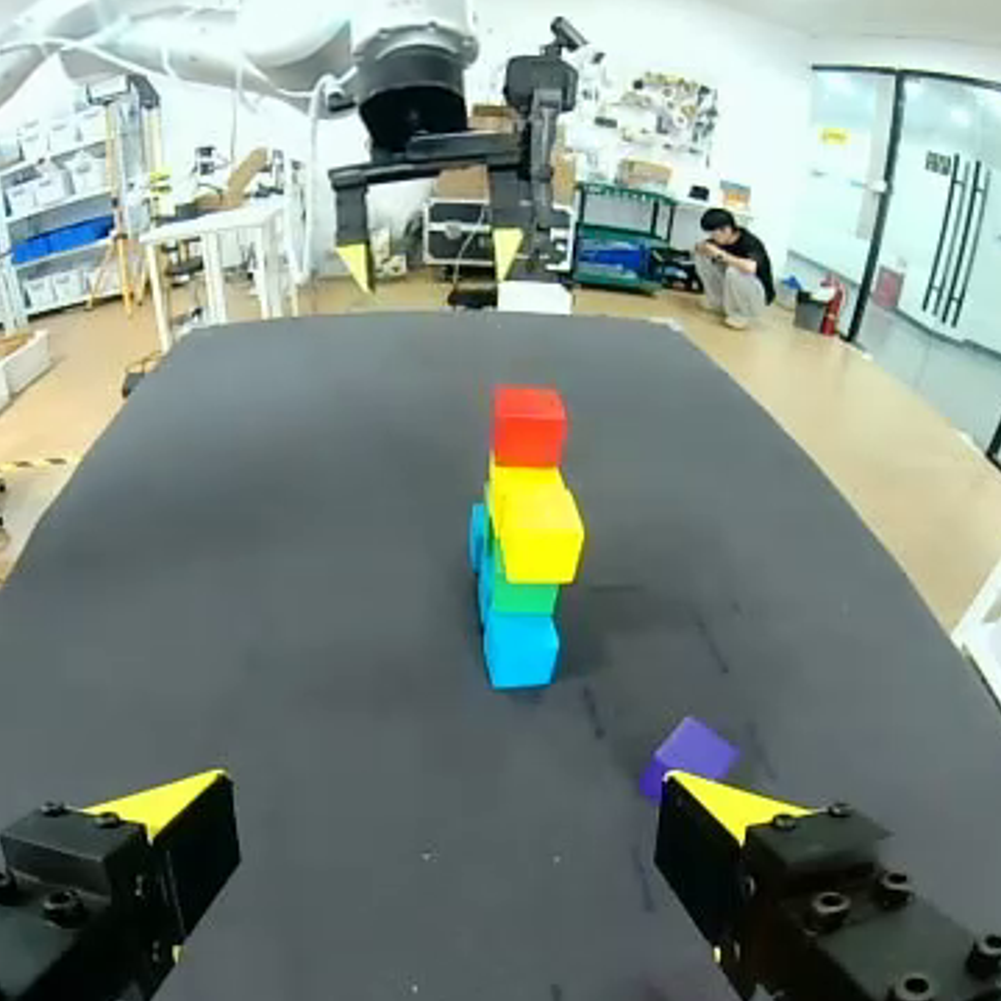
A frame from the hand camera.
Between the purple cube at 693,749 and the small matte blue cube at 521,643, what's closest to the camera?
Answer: the purple cube
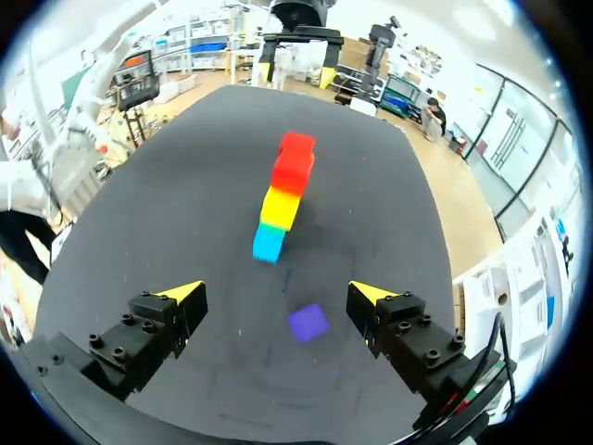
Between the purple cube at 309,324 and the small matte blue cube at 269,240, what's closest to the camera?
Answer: the purple cube
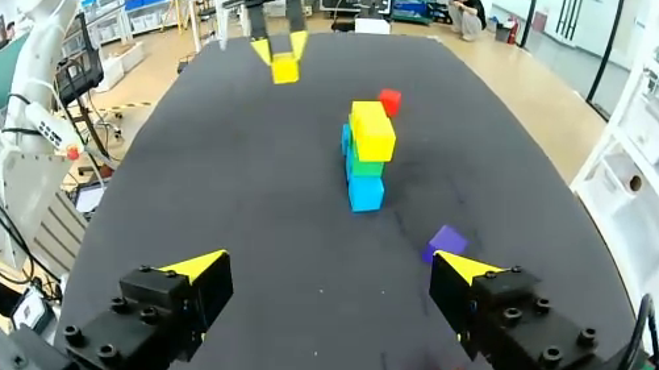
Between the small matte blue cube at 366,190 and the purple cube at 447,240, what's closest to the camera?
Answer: the purple cube
